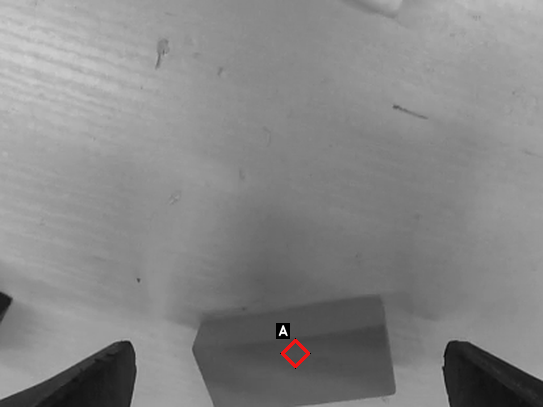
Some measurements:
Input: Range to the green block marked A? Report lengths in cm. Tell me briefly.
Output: Close to 15.3 cm.
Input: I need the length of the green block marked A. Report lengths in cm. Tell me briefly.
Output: 5.8 cm or so.
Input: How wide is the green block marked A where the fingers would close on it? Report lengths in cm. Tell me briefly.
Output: It's about 3.1 cm across.
